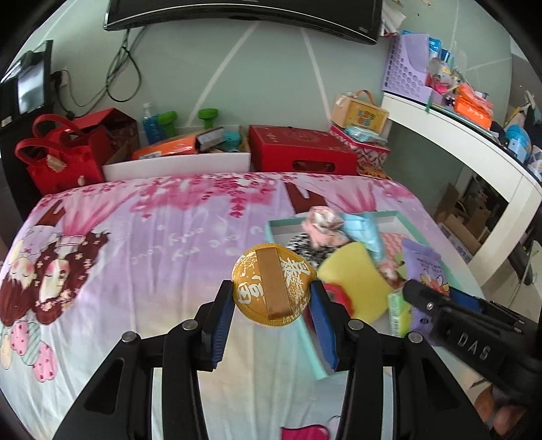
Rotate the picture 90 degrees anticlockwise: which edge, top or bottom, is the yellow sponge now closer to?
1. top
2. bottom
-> 1. top
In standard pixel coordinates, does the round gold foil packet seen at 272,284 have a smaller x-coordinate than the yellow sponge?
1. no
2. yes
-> 2. yes
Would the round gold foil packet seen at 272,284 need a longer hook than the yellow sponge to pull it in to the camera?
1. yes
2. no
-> 2. no
